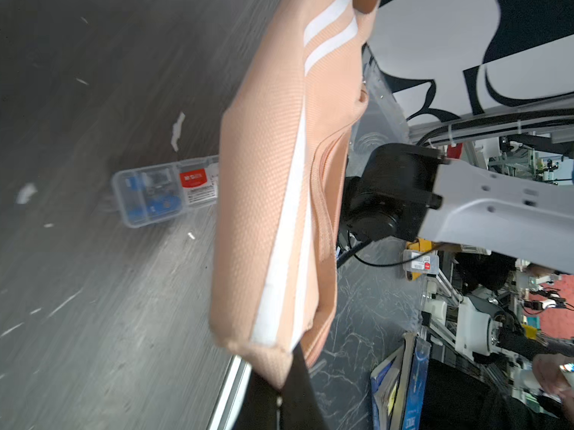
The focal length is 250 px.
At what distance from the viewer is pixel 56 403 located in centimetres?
16.6

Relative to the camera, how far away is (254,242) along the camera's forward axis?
0.067 meters

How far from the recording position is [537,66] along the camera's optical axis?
0.412 m

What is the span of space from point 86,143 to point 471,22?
52.3cm

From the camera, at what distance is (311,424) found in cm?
5.8

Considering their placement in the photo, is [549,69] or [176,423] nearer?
[176,423]

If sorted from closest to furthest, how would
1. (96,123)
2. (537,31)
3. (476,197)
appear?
(96,123) → (476,197) → (537,31)

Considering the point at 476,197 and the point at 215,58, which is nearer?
the point at 476,197

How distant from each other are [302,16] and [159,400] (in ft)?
0.886

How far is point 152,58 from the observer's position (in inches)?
8.02

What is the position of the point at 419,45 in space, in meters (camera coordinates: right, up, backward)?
(0.225, 0.272, -0.434)

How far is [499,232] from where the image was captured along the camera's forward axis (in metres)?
0.211

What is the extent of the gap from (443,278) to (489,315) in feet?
0.704

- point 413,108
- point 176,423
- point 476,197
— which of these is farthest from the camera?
point 413,108

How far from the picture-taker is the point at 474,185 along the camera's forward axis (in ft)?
0.683

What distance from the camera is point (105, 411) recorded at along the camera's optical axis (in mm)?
186

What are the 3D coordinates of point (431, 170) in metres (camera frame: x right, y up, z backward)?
(0.125, 0.036, -0.226)

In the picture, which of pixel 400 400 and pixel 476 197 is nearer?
pixel 476 197

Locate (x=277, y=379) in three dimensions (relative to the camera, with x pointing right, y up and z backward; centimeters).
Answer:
(-0.3, -4.0, -6.8)

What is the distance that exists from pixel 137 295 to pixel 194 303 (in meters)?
0.052

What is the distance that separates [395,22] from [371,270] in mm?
395

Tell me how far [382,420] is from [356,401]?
0.063 meters

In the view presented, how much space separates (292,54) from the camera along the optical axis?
76mm
